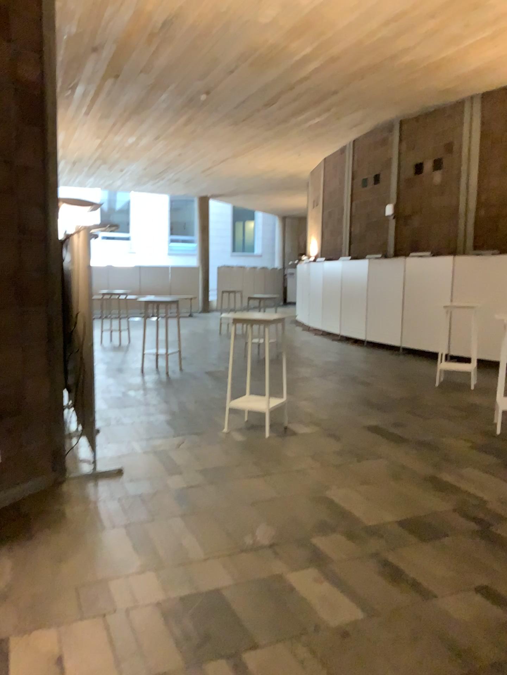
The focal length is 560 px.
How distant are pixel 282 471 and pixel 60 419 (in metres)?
1.78

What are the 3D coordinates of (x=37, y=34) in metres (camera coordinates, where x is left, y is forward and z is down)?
(1.47, 3.81, -2.01)

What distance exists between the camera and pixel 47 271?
4.08 meters

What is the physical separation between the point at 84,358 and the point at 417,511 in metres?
2.75

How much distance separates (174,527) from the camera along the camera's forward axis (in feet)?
11.3

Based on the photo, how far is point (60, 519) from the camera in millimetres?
3547

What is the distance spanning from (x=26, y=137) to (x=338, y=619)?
3.53m

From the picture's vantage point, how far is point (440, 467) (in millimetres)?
4566

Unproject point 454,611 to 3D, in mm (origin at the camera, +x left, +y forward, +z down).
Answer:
(-942, 2617, 1317)

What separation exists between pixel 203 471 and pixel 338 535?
1.39 metres

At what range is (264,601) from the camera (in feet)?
8.80

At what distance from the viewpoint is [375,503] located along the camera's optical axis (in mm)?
3846

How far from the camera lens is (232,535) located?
3355 millimetres

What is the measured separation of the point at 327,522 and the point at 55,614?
1.69 metres

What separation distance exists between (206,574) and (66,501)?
1.39m

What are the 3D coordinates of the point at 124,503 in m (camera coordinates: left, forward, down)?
(0.87, 3.80, 1.18)

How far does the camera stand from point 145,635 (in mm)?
2428

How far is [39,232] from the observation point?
3.98 meters
